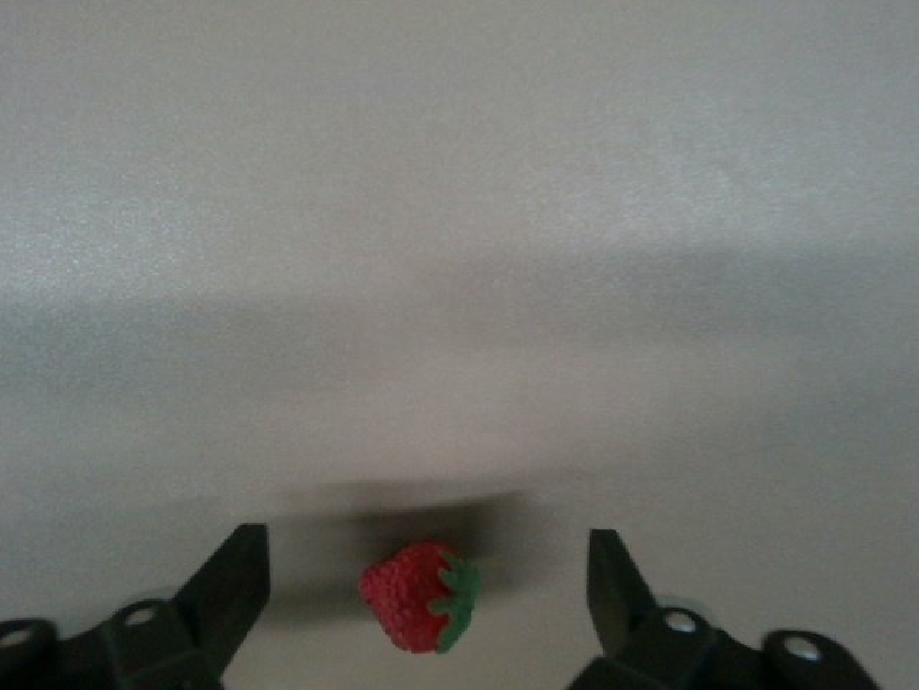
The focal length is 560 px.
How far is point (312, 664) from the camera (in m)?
0.18
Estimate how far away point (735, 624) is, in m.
0.20
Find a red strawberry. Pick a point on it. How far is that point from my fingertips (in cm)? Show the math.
Where the fingertips would meet: at (429, 561), depth ~ 16.4 cm
Red strawberry: at (420, 592), depth ~ 15.9 cm
Ahead = object depth - fingertip depth = 15.9 - 16.4 = -0.5 cm
Right of the fingertips ~ -0.2 cm
Down from the fingertips ~ 0.7 cm
Total distance = sqrt(ahead**2 + right**2 + down**2) = sqrt((-0.5)**2 + (-0.2)**2 + 0.7**2) = 0.9 cm
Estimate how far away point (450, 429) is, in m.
0.18
